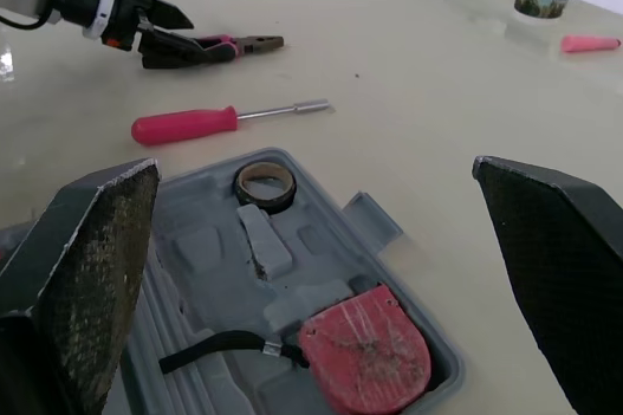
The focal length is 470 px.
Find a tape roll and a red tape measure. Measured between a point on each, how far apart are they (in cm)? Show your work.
Tape roll: at (265, 185), depth ≈ 32.6 cm
Red tape measure: at (364, 348), depth ≈ 22.4 cm
Gap across the image ≈ 8.7 cm
Depth gap = 32.6 - 22.4 = 10.2 cm
Straight-line distance = √(gap across the image² + depth gap²) = √(8.7² + 10.2²) = 13.4 cm
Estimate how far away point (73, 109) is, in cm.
40.7
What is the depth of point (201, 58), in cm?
46.9
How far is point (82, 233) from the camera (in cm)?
6.5
